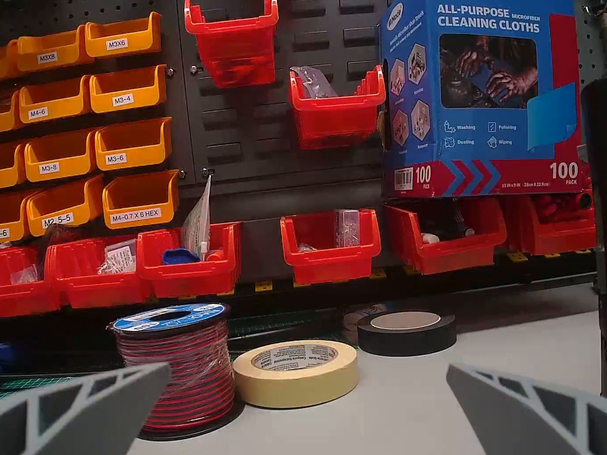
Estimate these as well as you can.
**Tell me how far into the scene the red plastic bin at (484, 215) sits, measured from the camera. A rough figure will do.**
About 478 mm.

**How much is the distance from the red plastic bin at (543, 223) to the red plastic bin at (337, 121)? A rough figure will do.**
260 mm

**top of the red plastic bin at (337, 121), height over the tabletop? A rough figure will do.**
It reaches 302 mm.

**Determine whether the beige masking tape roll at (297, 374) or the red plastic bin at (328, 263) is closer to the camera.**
The beige masking tape roll is in front.

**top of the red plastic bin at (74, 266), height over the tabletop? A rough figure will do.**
Its top is 150 mm up.

